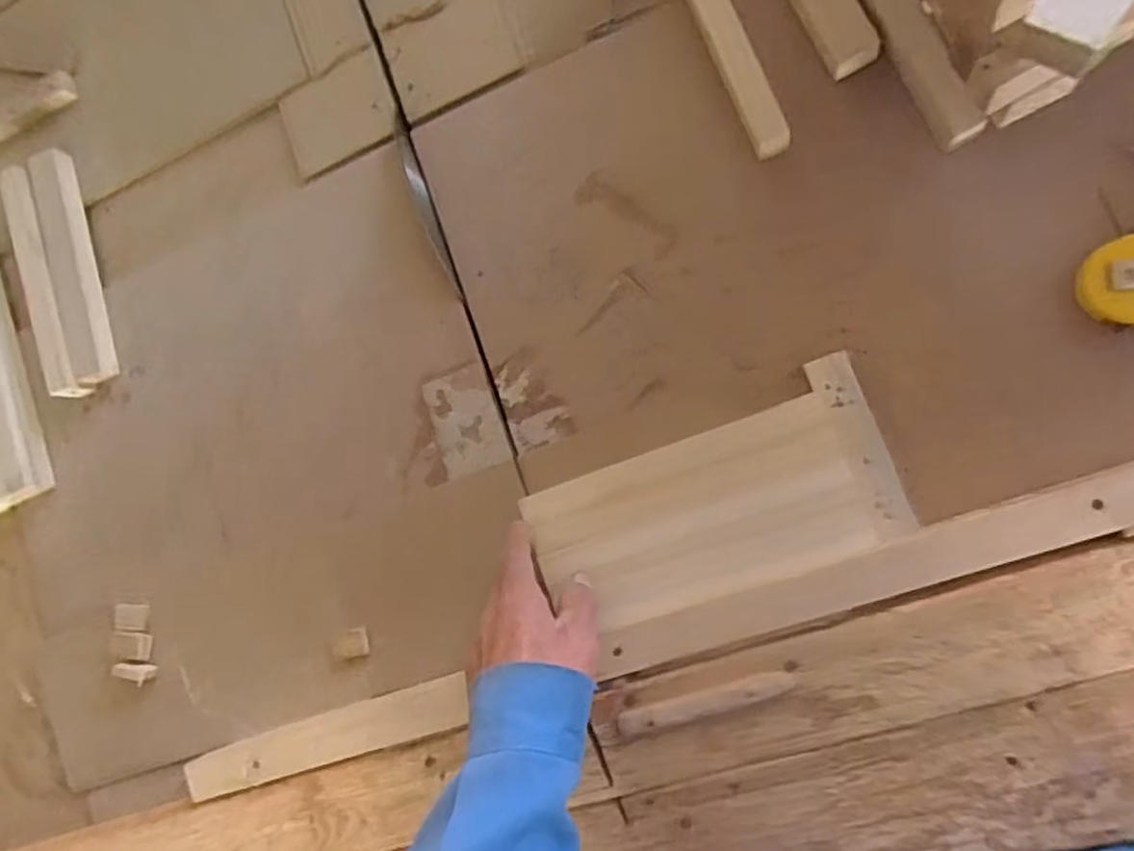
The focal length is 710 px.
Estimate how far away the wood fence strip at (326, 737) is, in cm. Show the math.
Endpoints: (186, 780), (467, 696)
Physical span ~ 22.7 cm
Apparent span = sqrt((467 - 186)**2 + (780 - 696)**2) = 293 px
Depth = focal length * physical span / apparent span = 710 * 22.7 / 293 = 55.0 cm
